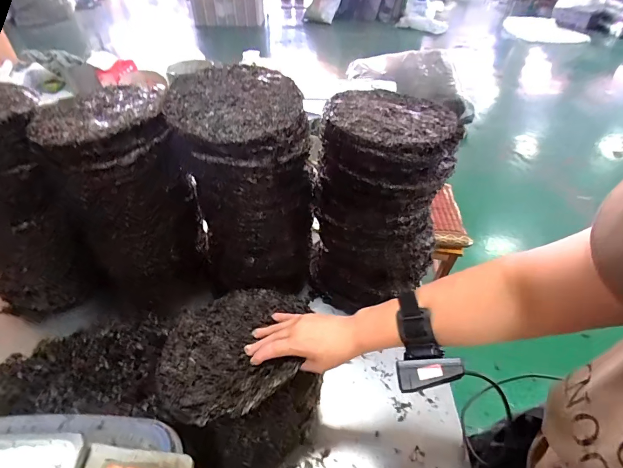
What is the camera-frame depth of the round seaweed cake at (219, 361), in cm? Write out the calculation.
Edges: (158, 360), (303, 359)
Physical size parallel to the image plane ≈ 19.0 cm
Size in pixels = √((303 - 158)² + (360 - 359)²) = 145 px
Focal length ≈ 350 px
Depth = focal length × physical size / size in pixels = 350 × 19.0 / 145 = 45.9 cm
